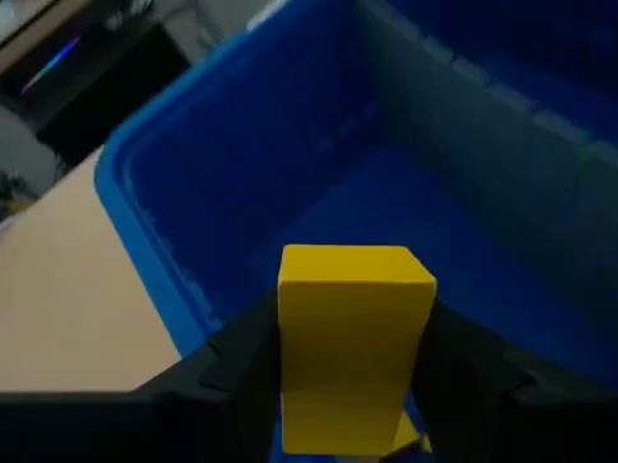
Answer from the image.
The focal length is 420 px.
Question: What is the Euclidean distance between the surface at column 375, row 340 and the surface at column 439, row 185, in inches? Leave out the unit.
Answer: 14.2

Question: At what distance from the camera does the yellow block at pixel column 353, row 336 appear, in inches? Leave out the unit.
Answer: 3.5

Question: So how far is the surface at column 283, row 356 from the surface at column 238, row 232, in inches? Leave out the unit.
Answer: 13.7

